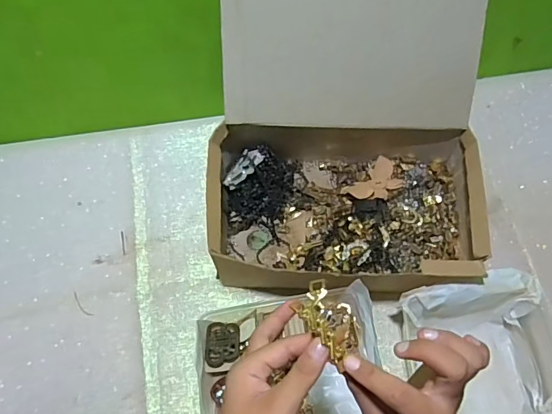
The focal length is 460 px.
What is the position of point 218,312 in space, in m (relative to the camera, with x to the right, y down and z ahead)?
(-0.067, 0.128, 0.550)

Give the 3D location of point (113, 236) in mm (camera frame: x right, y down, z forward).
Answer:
(-221, 43, 653)

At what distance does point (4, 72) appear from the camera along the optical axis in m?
0.632

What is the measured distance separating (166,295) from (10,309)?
0.194 m

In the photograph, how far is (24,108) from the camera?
26.70 inches

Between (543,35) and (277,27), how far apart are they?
1.413 ft

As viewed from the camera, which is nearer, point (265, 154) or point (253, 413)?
point (253, 413)

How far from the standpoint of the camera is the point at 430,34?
0.558m

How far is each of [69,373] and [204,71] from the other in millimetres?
416

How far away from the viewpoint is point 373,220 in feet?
1.958

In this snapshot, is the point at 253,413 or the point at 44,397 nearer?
the point at 253,413

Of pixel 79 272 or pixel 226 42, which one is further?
pixel 79 272

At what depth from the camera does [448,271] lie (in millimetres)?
497

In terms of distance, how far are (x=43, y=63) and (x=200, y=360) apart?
429 mm

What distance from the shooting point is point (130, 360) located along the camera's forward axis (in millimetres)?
566

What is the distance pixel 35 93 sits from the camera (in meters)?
0.662

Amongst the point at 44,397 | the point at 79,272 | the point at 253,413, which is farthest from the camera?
the point at 79,272

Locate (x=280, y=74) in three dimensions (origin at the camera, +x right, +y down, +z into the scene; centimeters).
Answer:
(0.8, -16.1, 58.2)

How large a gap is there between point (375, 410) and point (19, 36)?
0.585 metres

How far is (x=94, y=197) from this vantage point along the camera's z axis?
0.685 m

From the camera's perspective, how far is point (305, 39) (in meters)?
0.570

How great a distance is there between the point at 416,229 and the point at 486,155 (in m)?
0.208

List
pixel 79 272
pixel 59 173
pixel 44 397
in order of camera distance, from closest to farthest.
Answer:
pixel 44 397
pixel 79 272
pixel 59 173
